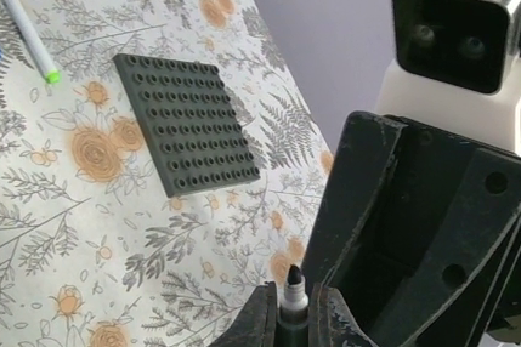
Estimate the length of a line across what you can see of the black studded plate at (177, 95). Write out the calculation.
True size ≈ 12.6 cm
Edges: (164, 60), (214, 187)
Apparent size = √((214 - 164)² + (187 - 60)²) = 136 px
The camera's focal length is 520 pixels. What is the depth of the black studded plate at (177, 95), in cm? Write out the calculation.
Depth = focal length · true size / apparent size = 520 · 12.6 / 136 = 48.2 cm
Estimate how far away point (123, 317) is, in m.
0.363
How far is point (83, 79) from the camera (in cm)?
40.3
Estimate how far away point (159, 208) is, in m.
0.423
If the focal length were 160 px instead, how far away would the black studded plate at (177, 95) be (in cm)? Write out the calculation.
Depth = focal length · true size / apparent size = 160 · 12.6 / 136 = 14.8 cm
